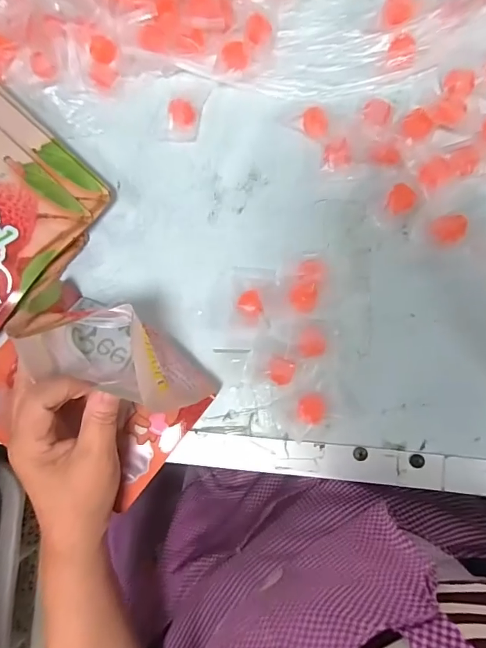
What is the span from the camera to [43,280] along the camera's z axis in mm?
345

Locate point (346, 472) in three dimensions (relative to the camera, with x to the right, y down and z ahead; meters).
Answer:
(0.075, 0.106, 0.312)

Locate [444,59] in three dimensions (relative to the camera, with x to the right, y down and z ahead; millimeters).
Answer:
(151, -198, 325)

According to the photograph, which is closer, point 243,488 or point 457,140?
point 457,140

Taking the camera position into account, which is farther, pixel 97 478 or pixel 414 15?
pixel 414 15

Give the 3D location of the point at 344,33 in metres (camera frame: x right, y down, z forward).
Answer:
(0.079, -0.226, 0.338)

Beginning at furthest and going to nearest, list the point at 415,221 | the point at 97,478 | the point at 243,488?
the point at 243,488
the point at 415,221
the point at 97,478

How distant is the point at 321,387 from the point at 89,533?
18.8cm

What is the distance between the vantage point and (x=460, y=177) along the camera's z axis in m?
0.311

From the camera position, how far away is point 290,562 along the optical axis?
0.290 meters

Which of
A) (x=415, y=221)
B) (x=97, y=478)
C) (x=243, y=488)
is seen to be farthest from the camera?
(x=243, y=488)

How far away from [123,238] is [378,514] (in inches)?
10.96

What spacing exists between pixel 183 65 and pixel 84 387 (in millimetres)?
259

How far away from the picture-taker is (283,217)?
33.6 cm

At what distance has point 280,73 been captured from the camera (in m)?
0.342

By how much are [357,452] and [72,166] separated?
0.309 m

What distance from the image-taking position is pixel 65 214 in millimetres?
339

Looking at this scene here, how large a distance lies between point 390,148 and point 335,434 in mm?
211

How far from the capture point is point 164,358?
307 millimetres

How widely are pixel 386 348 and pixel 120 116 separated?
0.283 meters

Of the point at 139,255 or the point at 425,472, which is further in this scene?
the point at 139,255

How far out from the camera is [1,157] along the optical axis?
34.4 cm

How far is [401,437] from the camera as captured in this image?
12.32 inches
